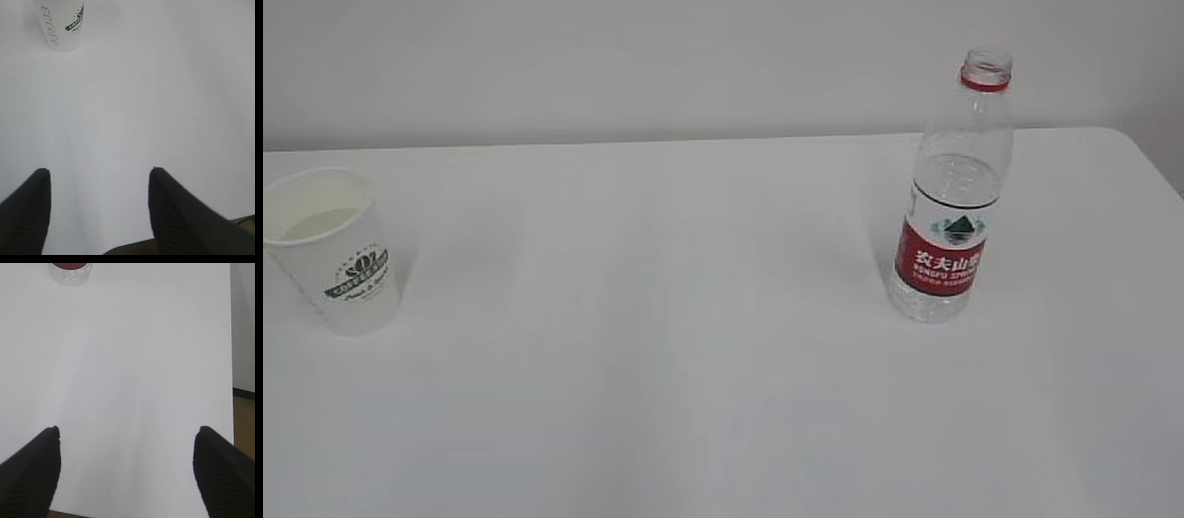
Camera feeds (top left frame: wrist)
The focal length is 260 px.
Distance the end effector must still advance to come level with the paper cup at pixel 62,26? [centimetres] ~30.1 cm
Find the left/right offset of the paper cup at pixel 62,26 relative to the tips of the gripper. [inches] 2.0 in to the left
